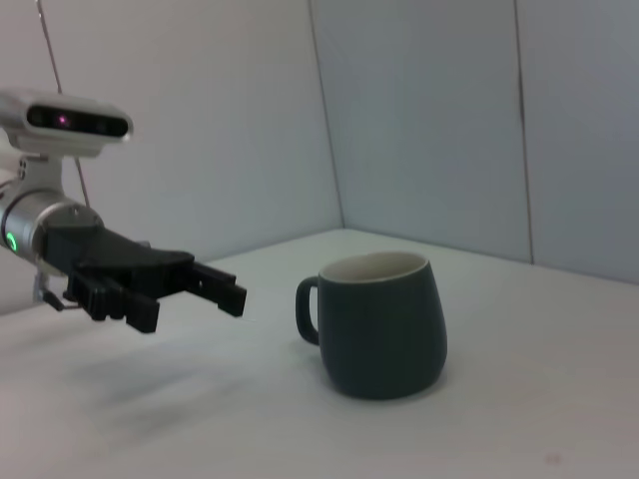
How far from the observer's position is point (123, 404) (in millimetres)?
486

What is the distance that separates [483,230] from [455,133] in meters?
0.121

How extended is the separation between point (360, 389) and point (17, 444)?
0.840 ft

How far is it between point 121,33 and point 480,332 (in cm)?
61.4

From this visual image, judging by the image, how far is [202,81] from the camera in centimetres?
87.3

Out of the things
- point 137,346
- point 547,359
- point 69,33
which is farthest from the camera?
point 69,33

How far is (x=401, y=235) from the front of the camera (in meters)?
0.869

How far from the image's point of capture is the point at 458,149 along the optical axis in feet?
2.393

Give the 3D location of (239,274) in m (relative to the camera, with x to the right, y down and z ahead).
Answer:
(-0.118, 0.046, 0.815)

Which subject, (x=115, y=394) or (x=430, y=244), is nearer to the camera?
(x=115, y=394)

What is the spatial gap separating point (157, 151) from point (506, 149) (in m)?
0.477

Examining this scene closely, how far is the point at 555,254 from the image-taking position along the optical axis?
64.8cm

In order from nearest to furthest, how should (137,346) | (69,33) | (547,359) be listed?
(547,359) → (137,346) → (69,33)

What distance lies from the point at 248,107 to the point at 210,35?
0.112 meters

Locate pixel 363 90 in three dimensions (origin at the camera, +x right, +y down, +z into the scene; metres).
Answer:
(0.053, -0.215, 0.862)

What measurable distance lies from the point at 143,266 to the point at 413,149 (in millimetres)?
463

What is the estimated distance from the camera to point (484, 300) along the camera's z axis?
0.596m

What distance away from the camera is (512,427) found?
1.249ft

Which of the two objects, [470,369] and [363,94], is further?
[363,94]

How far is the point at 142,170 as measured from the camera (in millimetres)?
852

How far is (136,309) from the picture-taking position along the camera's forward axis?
403mm

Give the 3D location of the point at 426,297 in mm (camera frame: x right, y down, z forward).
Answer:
(73, 41, 439)
